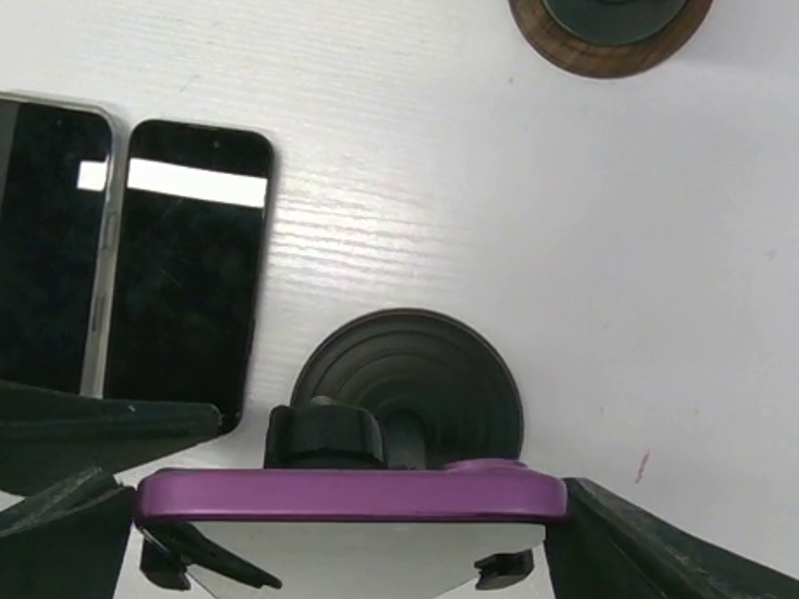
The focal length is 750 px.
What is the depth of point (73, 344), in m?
0.370
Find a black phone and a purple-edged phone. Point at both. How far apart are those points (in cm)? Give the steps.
Black phone: at (21, 339), depth ~ 37.2 cm
Purple-edged phone: at (348, 535), depth ~ 12.2 cm
Gap in the image plane ~ 16.9 cm
Depth gap = 37.2 - 12.2 = 25.0 cm
Distance = sqrt(gap in the image plane**2 + depth gap**2) = sqrt(16.9**2 + 25.0**2) = 30.2 cm
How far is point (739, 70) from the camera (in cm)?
34.0
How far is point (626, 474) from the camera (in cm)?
36.4
